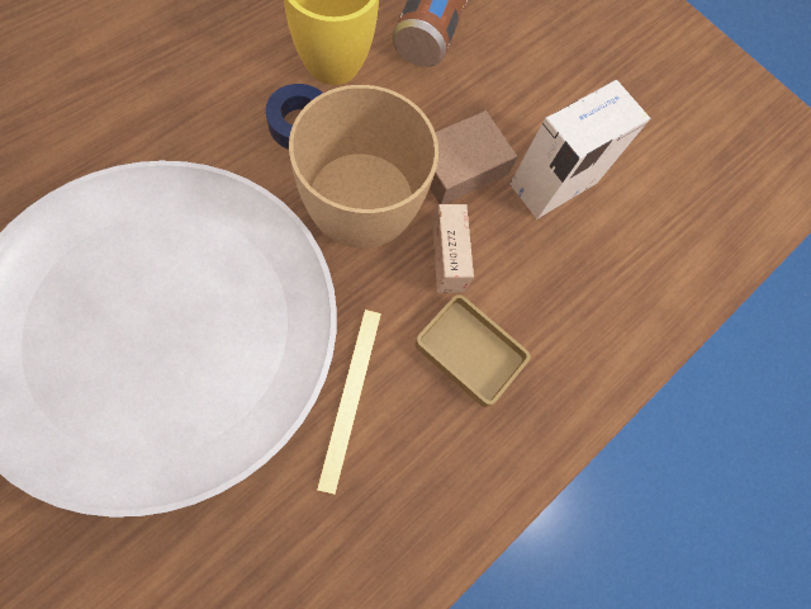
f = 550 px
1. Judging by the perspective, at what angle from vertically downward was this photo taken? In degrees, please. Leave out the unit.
20
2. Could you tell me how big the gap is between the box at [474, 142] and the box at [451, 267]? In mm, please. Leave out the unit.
17
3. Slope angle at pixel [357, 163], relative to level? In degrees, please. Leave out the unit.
0
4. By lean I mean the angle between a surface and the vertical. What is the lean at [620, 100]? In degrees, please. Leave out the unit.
90
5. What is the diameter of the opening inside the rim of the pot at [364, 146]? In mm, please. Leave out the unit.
106
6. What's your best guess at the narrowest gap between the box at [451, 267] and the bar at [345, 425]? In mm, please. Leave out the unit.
52
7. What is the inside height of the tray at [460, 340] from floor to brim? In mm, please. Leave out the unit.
12
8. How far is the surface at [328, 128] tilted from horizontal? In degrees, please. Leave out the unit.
84
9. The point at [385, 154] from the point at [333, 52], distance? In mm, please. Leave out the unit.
94
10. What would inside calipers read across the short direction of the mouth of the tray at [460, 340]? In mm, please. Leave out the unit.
50
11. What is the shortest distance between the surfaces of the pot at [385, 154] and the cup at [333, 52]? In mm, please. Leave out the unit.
54
